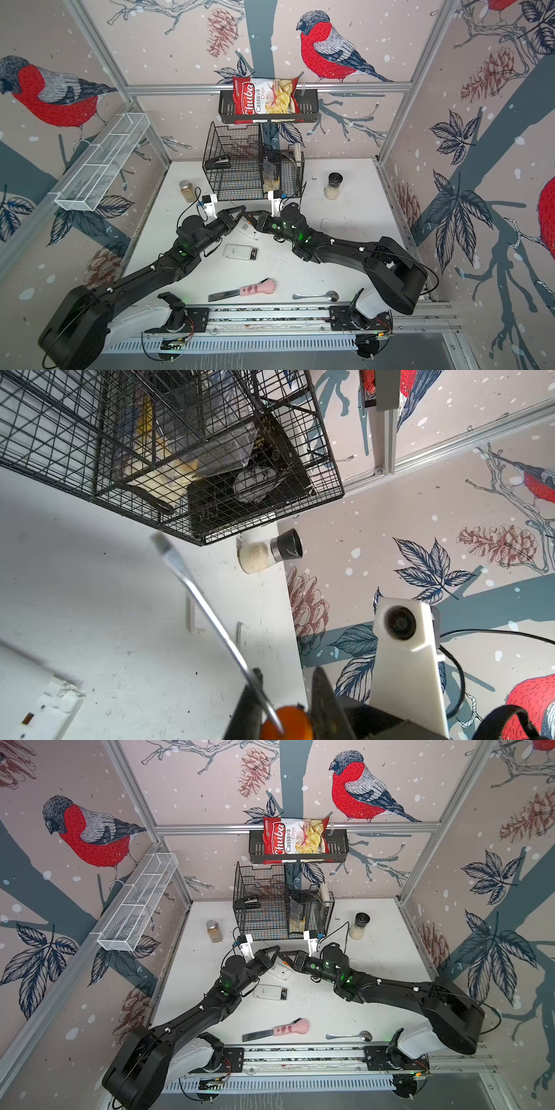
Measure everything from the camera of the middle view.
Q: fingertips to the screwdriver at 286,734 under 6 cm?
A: Yes
